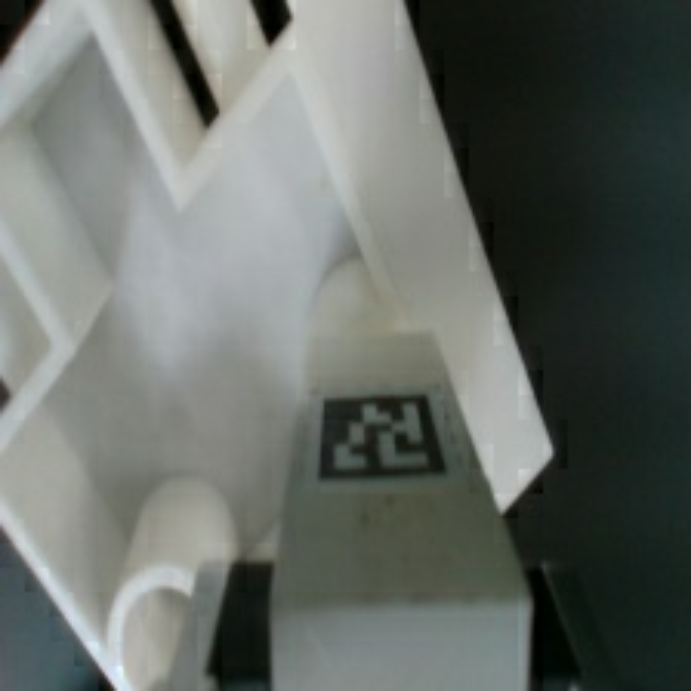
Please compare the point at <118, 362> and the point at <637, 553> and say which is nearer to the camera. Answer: the point at <118, 362>
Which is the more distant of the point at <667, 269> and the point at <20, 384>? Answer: the point at <667, 269>
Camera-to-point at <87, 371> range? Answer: 15.4 cm
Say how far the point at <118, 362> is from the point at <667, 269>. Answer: 18.2 cm
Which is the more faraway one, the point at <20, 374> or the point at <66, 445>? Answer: the point at <66, 445>
